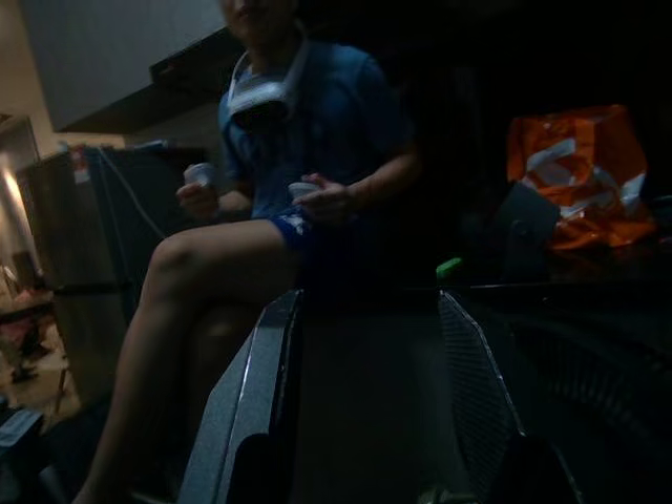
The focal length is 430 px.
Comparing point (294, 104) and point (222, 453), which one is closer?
point (222, 453)

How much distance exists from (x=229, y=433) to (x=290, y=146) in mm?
973

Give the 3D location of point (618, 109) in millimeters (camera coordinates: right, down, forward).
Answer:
(607, -281, 913)

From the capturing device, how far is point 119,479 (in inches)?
25.70

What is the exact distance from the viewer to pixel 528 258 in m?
0.721

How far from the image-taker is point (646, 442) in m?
0.351

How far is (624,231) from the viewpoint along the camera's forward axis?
864mm

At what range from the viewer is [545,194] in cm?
93.3

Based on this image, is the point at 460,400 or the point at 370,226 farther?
the point at 370,226

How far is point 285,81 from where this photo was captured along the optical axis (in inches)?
37.59

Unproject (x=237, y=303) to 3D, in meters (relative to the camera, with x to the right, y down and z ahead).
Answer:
(-0.164, 0.105, 0.730)

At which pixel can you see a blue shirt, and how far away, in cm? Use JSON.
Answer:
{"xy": [315, 117], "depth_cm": 97.5}

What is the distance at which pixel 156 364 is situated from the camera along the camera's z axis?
65.8 cm

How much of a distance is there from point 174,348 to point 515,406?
0.674 m

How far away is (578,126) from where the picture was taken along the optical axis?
909mm

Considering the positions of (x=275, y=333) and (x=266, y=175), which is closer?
(x=275, y=333)

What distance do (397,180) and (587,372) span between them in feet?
2.060

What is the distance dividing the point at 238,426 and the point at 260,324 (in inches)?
1.07
